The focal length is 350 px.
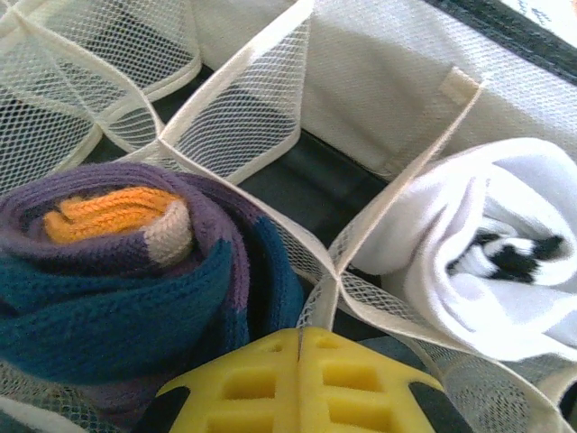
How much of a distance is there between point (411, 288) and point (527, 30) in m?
0.084

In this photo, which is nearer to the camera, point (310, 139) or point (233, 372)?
point (233, 372)

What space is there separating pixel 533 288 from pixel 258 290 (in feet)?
0.250

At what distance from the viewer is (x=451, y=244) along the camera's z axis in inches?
3.78

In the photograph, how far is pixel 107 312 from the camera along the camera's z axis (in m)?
0.067

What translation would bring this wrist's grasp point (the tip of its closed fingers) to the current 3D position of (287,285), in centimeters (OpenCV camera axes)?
(-0.3, -1.6, 0.2)

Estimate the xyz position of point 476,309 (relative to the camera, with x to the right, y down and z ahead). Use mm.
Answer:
(49, 24, 92)

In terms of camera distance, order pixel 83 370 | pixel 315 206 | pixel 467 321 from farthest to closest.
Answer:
pixel 315 206, pixel 467 321, pixel 83 370

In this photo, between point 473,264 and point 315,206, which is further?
point 315,206

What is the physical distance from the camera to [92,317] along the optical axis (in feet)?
0.216

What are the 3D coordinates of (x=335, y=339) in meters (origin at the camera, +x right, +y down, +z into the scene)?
(0.010, 0.029, 0.082)

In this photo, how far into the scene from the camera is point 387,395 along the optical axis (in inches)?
2.36

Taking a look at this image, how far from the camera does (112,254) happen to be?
7.5 centimetres

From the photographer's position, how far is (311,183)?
0.186m

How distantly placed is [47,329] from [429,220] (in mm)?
94

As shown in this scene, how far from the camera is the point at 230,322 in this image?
8.5cm

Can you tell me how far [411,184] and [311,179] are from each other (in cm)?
9.0

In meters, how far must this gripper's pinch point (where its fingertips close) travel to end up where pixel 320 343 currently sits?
0.015

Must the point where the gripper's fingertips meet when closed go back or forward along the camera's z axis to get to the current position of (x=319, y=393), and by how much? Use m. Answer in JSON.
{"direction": "back", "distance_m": 0.033}

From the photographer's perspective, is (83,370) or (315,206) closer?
(83,370)

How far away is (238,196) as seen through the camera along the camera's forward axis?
3.84 inches

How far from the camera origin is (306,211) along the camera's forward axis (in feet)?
0.592

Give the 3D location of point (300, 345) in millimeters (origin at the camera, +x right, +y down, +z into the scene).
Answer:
(2, 29, 80)

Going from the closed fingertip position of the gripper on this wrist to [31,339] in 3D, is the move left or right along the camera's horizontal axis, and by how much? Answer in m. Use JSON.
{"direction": "left", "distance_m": 0.049}

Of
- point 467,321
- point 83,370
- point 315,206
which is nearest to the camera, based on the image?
point 83,370

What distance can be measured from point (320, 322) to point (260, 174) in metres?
0.105
